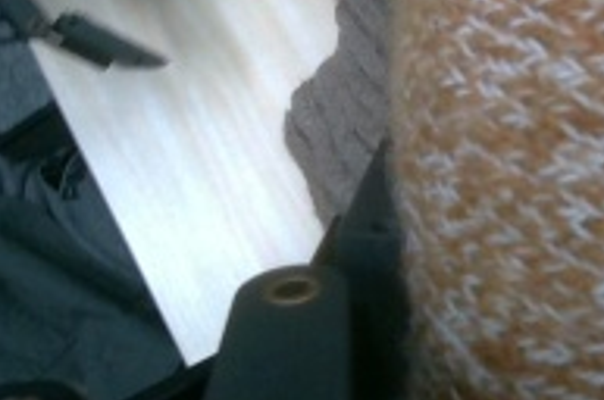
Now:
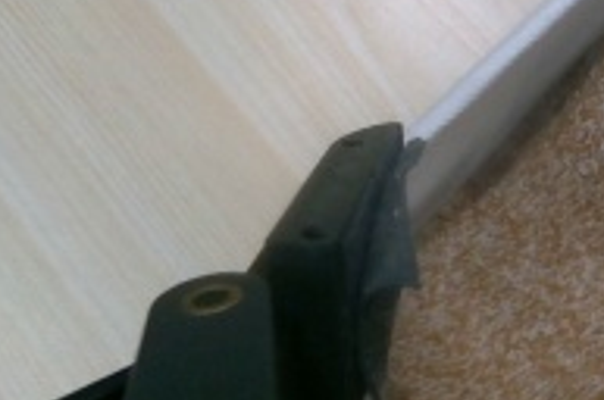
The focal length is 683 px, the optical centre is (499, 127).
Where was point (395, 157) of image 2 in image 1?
on the gripper
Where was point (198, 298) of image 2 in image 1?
on the gripper
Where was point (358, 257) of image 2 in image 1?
on the gripper
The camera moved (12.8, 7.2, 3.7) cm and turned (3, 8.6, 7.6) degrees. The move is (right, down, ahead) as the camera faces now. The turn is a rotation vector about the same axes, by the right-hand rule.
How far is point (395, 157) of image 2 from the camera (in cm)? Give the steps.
Match in image 1: it moves with the camera, so can't triangulate
Depth ~ 9.7 cm
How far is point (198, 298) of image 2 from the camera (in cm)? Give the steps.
Match in image 1: it moves with the camera, so can't triangulate
Depth ~ 6.6 cm
